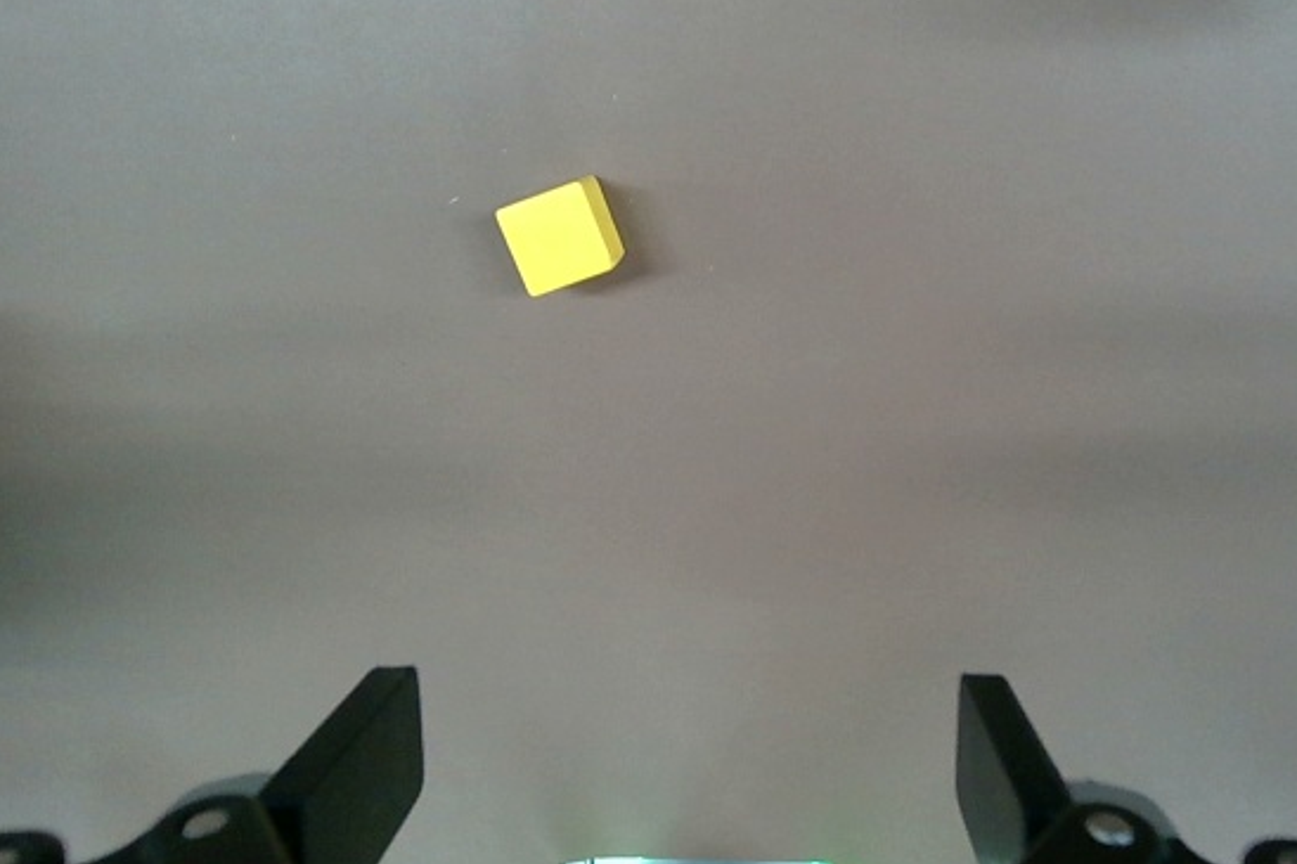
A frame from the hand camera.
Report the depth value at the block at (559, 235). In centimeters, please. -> 48 centimeters from the camera.
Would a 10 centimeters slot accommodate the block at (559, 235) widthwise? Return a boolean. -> true
